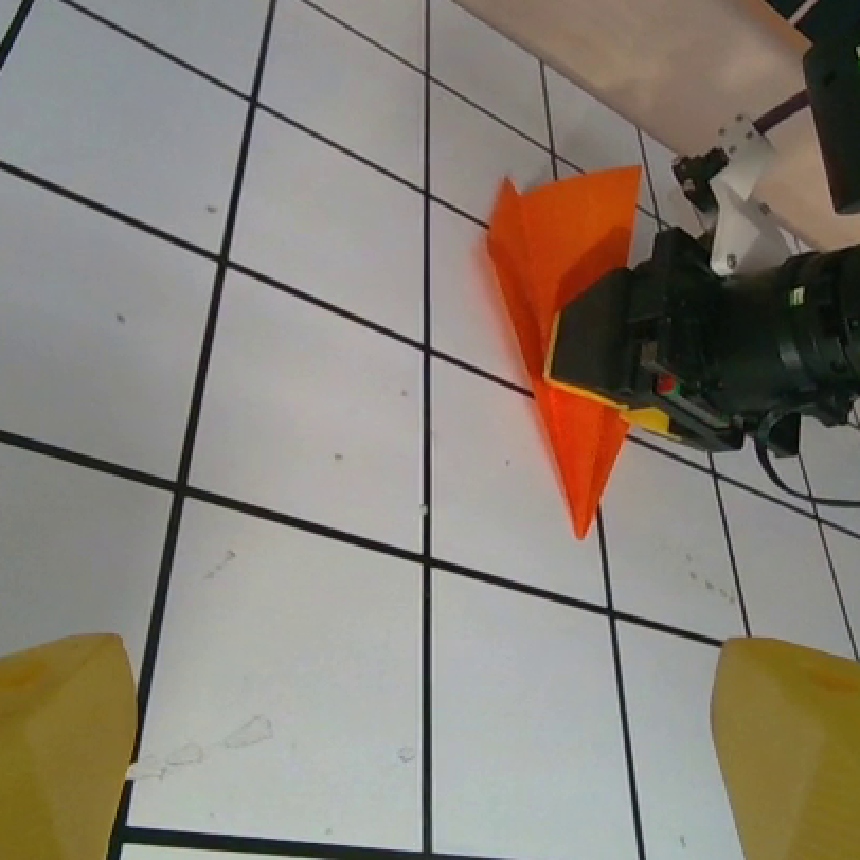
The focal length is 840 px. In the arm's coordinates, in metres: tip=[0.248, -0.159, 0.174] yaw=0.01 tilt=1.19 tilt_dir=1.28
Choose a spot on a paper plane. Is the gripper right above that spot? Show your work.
Paper plane: pixel (568, 231)
Going straight down, the gripper lands at: (7, 837)
Error right in the picture ≈ 0.189 m
Error up in the picture ≈ 0.287 m
Picture right, in the arm's axes = (cos(yaw), sin(yaw)) = (cos(0.01), sin(0.01)) = (1.000, 0.010)
Picture up, in the arm's axes = (-sin(yaw), cos(yaw)) = (-0.010, 1.000)
Move = error right * picture right + error up * picture up = 0.189 * (1.000, 0.010) + 0.287 * (-0.010, 1.000) = (0.186, 0.289) m
Goal = tip + move = (0.248, -0.159) + (0.186, 0.289) = (0.434, 0.130) m
Length of the move = sqrt(0.186^2 + 0.289^2) = 0.344 m
Lined up (within 0.02 m)? 0.344 >= 0.02, so no
